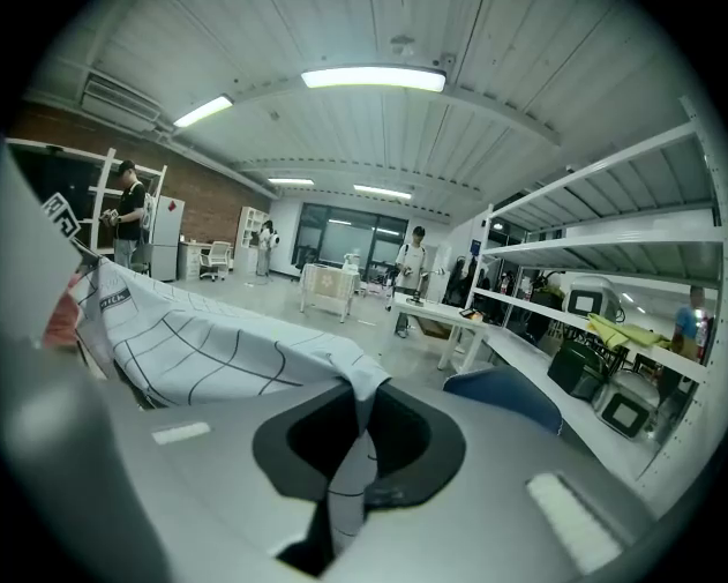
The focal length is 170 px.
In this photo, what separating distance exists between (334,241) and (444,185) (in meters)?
3.346

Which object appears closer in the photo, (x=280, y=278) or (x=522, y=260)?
(x=522, y=260)

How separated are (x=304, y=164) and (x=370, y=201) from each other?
7.115ft

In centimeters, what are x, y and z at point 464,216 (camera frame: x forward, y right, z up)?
(354.4, 235.4, 176.3)

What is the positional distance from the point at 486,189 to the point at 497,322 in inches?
124.02

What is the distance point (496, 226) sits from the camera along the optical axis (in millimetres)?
4361

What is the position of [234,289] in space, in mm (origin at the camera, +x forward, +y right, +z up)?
(2908, -2490, 40)

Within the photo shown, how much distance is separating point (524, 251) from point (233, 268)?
19.130 feet

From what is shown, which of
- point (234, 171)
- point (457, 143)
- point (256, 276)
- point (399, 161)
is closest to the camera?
point (457, 143)

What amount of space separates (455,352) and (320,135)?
3.958 metres

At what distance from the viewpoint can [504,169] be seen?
5.651 ft

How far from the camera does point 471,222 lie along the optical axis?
4.314 metres

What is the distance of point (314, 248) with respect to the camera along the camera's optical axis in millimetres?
5090

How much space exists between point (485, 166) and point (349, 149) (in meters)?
2.150

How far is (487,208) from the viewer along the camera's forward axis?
2650mm

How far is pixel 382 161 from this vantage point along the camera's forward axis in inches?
101.28

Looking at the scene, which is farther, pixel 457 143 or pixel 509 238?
pixel 509 238

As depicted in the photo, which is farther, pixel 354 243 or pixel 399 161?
pixel 354 243

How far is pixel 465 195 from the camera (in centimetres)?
265.5

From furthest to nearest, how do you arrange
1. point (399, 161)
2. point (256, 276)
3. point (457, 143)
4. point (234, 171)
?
point (256, 276) > point (234, 171) > point (399, 161) > point (457, 143)

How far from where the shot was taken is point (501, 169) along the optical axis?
69.01 inches

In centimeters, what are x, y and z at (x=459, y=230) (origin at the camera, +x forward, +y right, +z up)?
(440.4, 271.9, 174.0)

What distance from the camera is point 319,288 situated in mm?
2561
